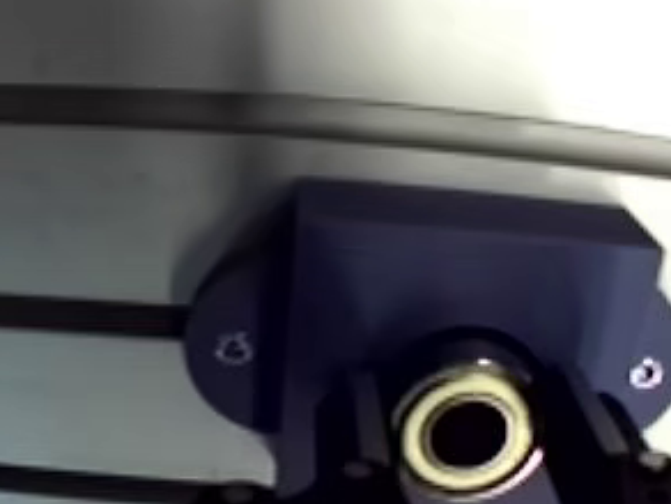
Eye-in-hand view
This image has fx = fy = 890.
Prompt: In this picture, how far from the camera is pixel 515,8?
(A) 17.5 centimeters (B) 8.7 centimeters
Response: (A)

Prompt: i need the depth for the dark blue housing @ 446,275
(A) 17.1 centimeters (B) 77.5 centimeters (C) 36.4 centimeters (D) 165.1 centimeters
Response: (A)

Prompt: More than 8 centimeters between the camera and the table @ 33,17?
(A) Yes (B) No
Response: (A)

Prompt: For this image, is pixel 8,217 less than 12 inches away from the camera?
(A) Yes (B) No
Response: (A)

